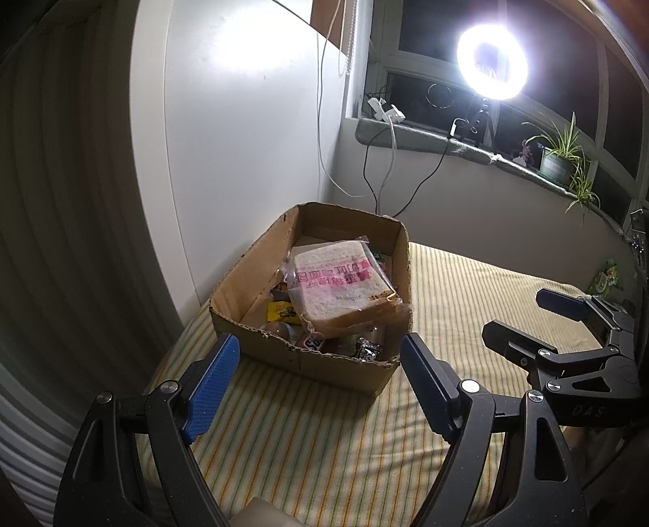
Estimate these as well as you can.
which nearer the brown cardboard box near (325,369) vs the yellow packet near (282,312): The brown cardboard box
